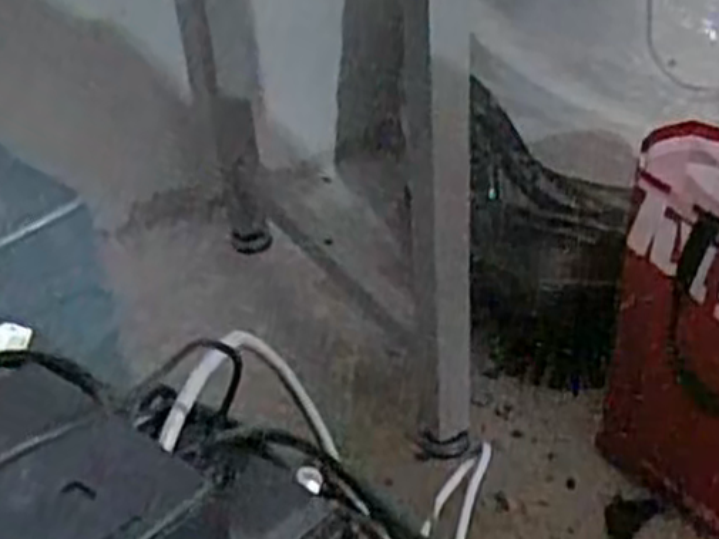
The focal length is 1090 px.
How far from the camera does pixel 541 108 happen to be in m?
1.125

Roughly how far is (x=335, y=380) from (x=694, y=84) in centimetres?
51.7

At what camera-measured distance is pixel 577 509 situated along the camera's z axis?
3.469 ft

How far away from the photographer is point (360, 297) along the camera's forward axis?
4.102 ft

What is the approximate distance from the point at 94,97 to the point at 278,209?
27.5 cm

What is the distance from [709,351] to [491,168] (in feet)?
1.092

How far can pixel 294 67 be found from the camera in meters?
1.614

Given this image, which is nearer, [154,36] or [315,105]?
[154,36]

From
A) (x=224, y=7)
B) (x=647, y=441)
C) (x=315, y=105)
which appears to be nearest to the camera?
(x=647, y=441)

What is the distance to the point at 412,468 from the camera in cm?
111.1

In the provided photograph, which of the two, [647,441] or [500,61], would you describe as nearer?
[647,441]

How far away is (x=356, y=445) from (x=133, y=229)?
19.76 inches

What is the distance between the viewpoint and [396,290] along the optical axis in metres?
1.210

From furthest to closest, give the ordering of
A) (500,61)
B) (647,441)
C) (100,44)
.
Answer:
(100,44) > (500,61) > (647,441)

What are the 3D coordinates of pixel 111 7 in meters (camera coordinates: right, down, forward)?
(-0.272, -0.291, 1.257)

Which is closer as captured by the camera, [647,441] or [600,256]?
[647,441]

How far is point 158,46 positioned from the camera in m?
1.328

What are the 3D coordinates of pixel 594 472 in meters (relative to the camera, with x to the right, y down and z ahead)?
(0.238, 0.207, 1.078)

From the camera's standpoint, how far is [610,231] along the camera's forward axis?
1.123m

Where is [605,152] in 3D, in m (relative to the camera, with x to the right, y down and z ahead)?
(0.256, -0.122, 1.113)

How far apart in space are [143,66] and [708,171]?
2.295ft

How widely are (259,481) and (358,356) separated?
35.93 inches

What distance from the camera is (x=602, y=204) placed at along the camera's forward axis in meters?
1.116
